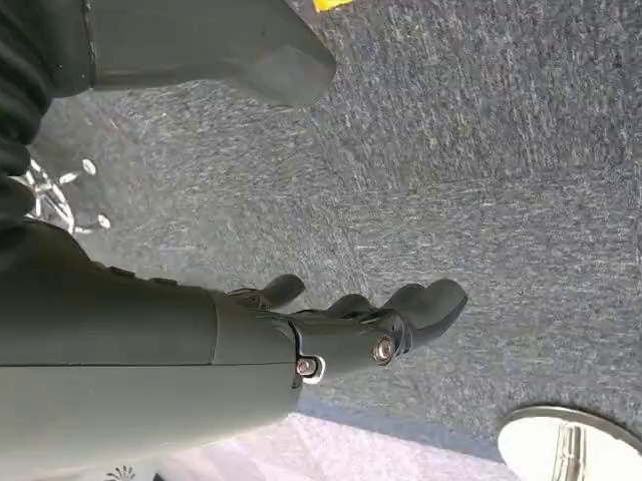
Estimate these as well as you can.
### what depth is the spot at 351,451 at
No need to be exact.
Roughly 143cm.

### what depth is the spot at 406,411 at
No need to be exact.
Roughly 115cm.

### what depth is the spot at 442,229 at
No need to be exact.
Roughly 77cm.

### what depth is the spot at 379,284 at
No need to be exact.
Roughly 93cm.

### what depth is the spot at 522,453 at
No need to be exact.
Roughly 95cm.

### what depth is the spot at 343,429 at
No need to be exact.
Roughly 137cm.

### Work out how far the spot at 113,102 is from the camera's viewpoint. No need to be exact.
Roughly 101cm.

